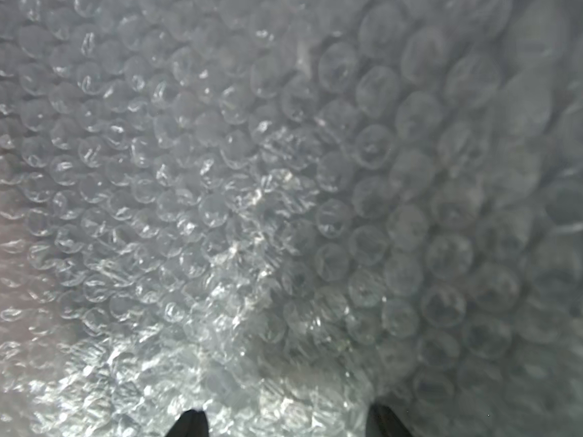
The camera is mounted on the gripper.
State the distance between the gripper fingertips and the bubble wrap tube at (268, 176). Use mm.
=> 65 mm.
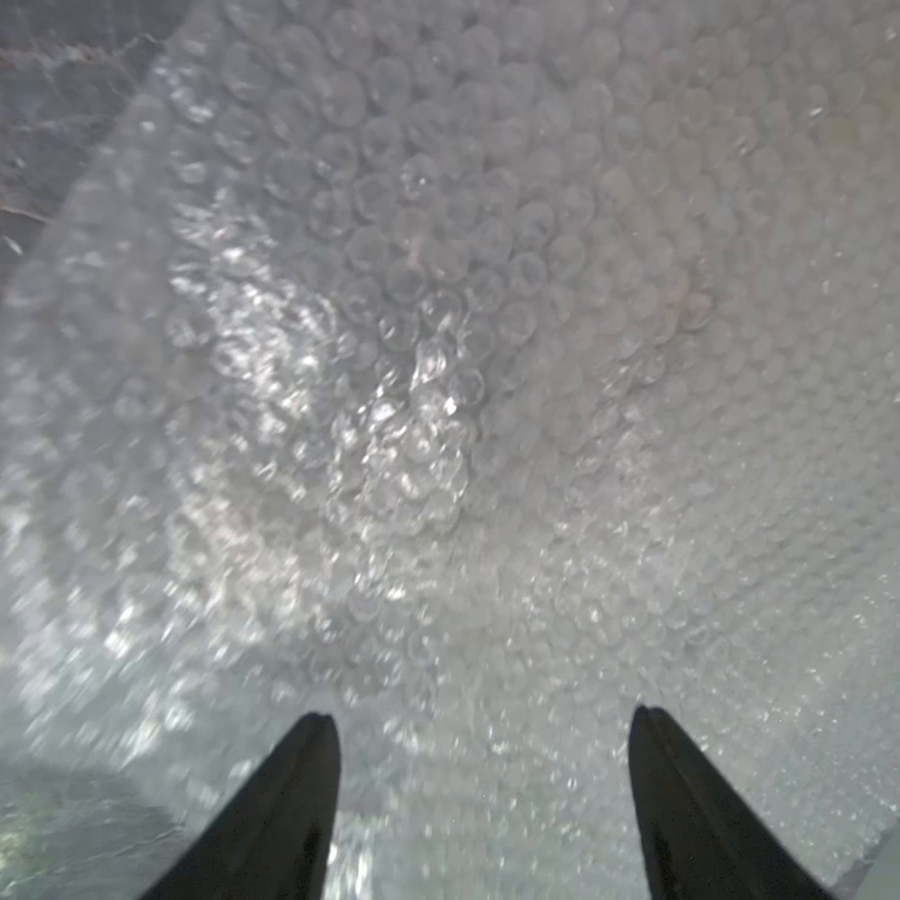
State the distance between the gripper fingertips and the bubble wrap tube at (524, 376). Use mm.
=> 83 mm.
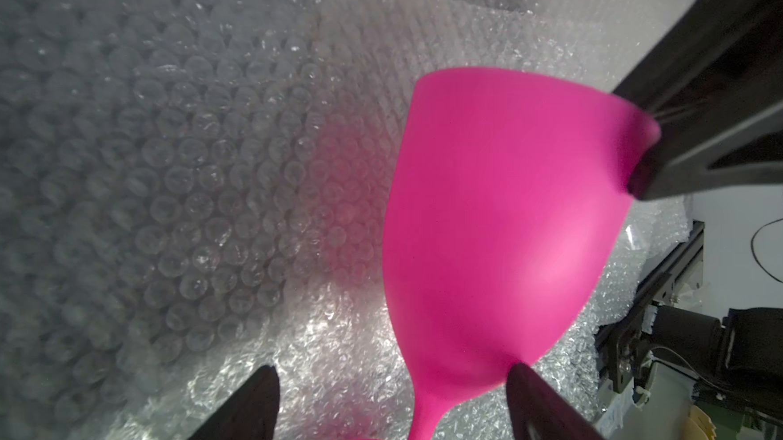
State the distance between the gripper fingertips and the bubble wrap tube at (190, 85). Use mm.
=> 118 mm.
